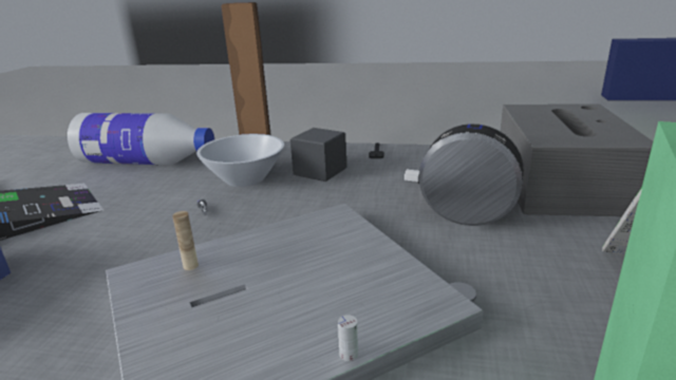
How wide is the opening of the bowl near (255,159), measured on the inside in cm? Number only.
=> 8.8
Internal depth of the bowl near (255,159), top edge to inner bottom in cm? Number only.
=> 3.1
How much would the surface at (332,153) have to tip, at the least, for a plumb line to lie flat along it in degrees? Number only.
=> 0
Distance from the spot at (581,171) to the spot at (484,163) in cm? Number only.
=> 9.4
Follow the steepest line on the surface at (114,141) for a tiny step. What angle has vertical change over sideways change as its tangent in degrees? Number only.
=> 78
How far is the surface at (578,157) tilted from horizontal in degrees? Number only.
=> 90
